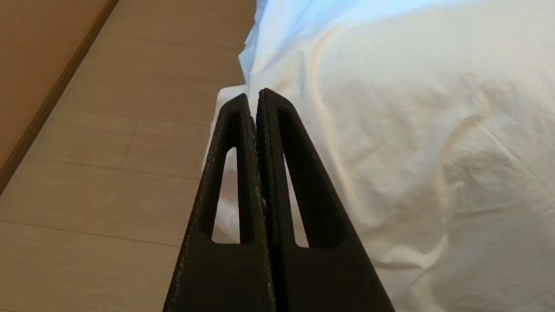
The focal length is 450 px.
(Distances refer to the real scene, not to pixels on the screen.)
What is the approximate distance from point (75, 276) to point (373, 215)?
0.680 metres

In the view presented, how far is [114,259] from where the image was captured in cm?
97.2

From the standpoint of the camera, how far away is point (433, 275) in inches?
25.06

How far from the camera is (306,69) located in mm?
566

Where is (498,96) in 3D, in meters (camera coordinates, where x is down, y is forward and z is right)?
(-0.070, 0.555, 0.253)

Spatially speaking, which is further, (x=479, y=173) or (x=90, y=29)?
(x=90, y=29)

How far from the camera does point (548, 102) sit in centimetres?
55.4

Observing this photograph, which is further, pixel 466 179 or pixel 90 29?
pixel 90 29

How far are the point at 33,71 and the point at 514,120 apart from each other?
44.00 inches

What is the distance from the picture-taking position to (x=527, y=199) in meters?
0.577

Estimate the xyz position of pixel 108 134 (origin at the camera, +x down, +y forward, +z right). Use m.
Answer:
(-0.060, 1.222, -0.484)

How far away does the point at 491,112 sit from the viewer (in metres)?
0.556

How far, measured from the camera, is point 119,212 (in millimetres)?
1057

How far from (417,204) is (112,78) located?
43.74 inches

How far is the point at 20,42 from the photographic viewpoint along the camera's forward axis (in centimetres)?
104.6

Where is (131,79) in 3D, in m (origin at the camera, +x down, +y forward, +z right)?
(-0.247, 1.390, -0.474)

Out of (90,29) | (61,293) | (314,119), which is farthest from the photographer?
(90,29)

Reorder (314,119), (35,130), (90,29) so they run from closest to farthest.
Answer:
(314,119) → (35,130) → (90,29)

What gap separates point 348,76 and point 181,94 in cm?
90.0

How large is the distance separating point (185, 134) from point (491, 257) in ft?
2.800

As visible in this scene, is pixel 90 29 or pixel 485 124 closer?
pixel 485 124

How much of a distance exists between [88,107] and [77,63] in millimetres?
225

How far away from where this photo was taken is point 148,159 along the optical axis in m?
1.179
